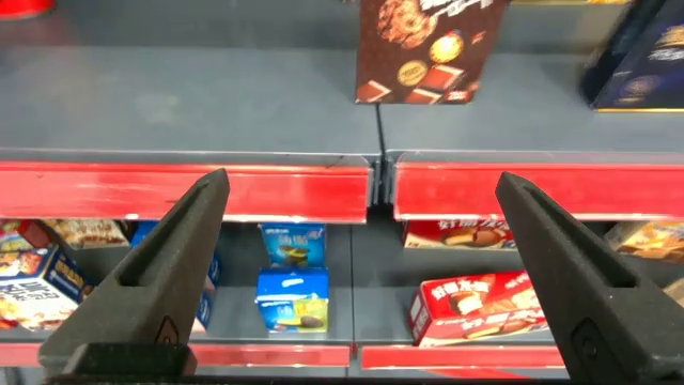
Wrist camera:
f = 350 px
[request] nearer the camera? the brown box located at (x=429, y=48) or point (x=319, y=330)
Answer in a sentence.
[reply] Measured from the camera, the closer of the brown box located at (x=429, y=48) and point (x=319, y=330) is the brown box located at (x=429, y=48).
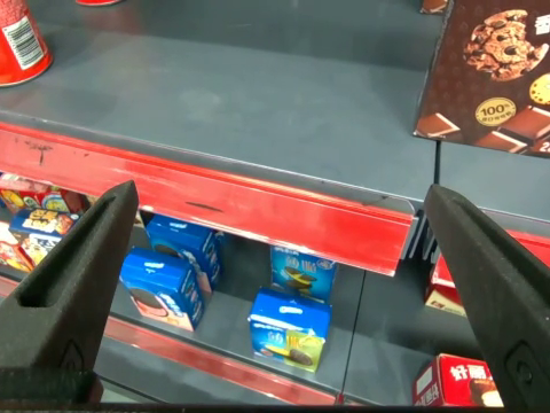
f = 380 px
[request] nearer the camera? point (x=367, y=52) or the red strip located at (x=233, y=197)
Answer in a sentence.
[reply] Measured from the camera, the closer of point (x=367, y=52) and the red strip located at (x=233, y=197) is the red strip located at (x=233, y=197).
